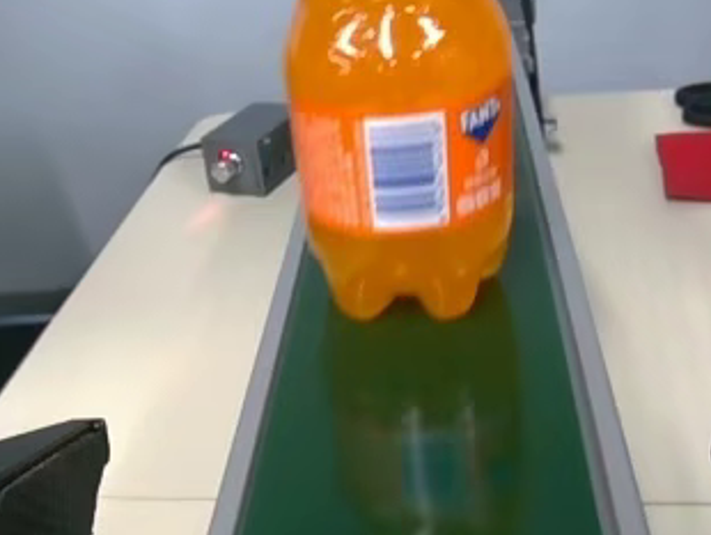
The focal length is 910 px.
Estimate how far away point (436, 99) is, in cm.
23.9
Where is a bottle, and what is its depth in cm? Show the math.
Position in the image: (402, 95)
Opposite edges: (287, 75), (513, 58)
Size in pixels = sqrt((513 - 287)**2 + (75 - 58)**2) = 227 px
Real size ~ 6.2 cm
Depth = focal length * real size / size in pixels = 910 * 6.2 / 227 = 24.9 cm
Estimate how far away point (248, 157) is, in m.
0.534
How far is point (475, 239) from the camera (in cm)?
25.7
